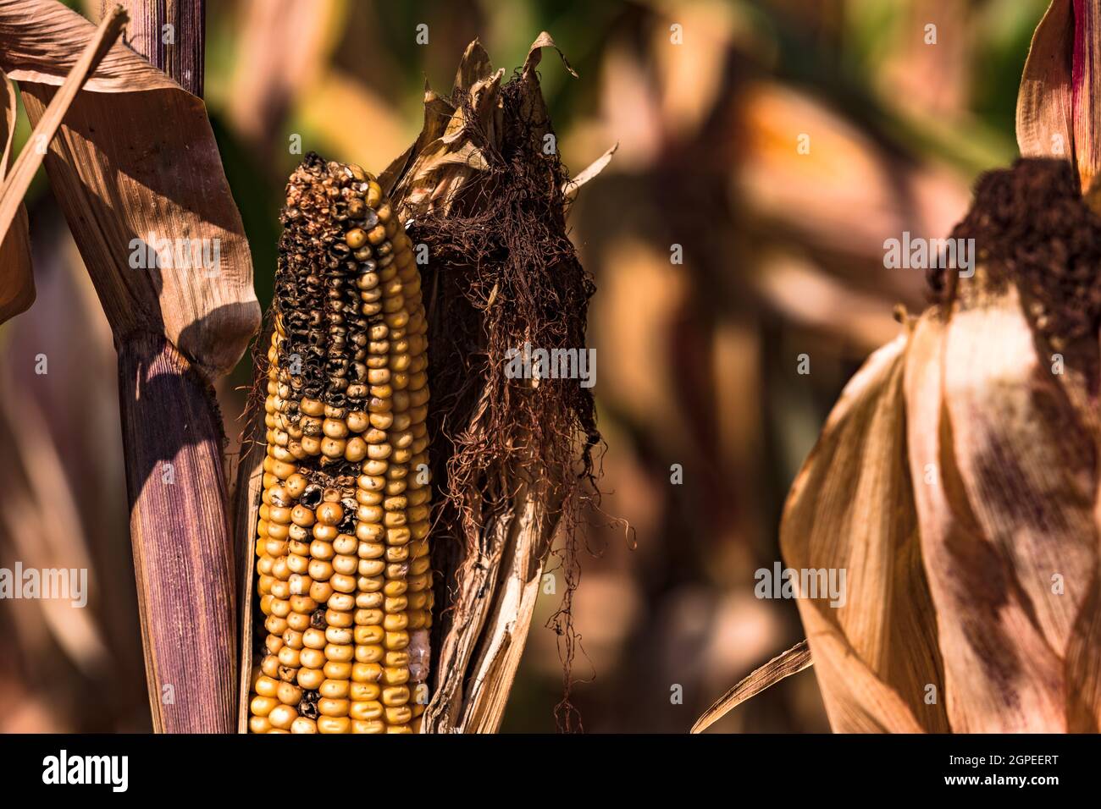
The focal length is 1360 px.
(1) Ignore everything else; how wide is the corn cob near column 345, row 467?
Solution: About 4.1 centimetres.
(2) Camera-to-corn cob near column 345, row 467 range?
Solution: About 35.0 centimetres.
